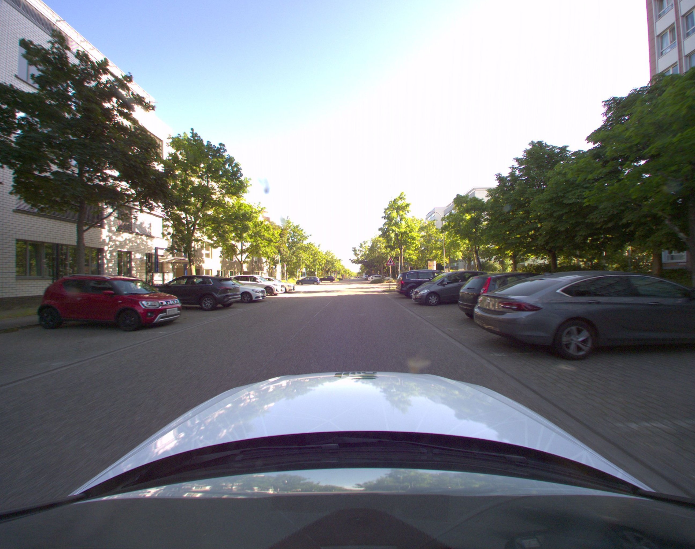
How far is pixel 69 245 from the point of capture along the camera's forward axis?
16.0 metres

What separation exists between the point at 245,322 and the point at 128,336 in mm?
3001

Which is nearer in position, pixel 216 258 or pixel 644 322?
pixel 644 322

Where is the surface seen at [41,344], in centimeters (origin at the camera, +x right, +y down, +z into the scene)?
(-749, 171, 626)

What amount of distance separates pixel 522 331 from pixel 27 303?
18.7 metres

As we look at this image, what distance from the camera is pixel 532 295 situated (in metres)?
4.62

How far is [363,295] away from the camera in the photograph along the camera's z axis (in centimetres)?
1998

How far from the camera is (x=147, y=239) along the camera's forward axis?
72.1 ft

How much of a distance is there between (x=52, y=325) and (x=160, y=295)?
288cm

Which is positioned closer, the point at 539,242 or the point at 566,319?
the point at 566,319

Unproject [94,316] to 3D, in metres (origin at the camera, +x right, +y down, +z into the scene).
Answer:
(-7.55, 1.26, 7.62)

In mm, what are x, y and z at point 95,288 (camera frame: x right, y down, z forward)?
(-8209, 503, 8303)

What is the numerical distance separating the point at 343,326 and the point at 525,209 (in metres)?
16.8

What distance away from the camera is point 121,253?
65.2 feet

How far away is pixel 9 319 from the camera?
28.8 ft

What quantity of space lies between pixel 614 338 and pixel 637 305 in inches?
27.2

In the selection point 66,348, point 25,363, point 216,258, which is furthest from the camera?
point 216,258

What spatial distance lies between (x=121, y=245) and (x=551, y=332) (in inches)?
1019

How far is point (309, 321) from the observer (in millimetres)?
8664

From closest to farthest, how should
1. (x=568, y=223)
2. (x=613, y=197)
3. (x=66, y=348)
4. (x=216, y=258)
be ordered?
(x=66, y=348) → (x=613, y=197) → (x=568, y=223) → (x=216, y=258)

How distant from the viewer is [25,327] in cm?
761

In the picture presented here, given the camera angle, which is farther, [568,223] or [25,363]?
[568,223]

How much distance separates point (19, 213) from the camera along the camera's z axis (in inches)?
543
